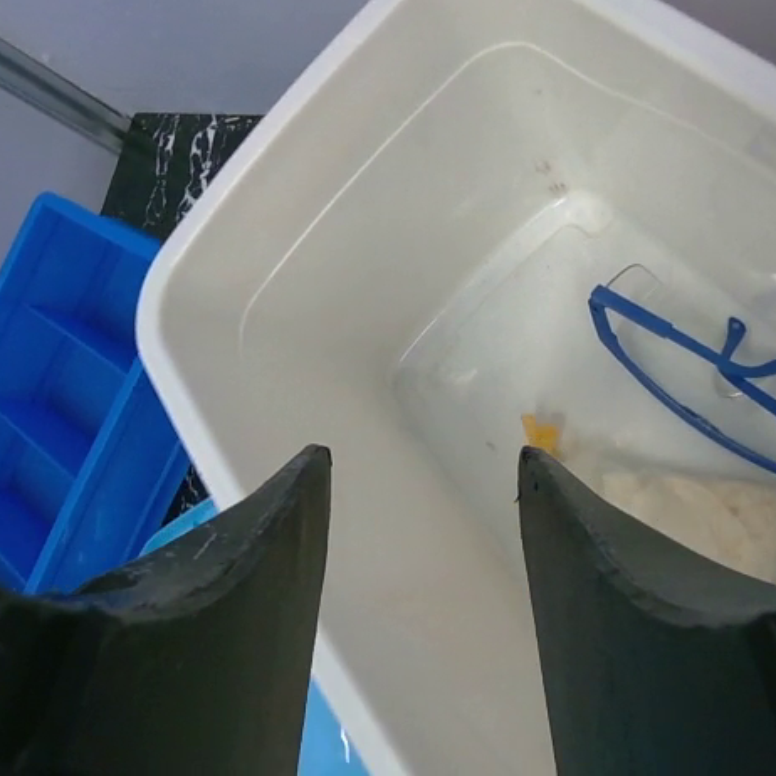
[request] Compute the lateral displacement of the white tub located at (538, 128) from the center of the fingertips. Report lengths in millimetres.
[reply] 57 right
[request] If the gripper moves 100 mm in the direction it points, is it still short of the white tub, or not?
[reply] yes
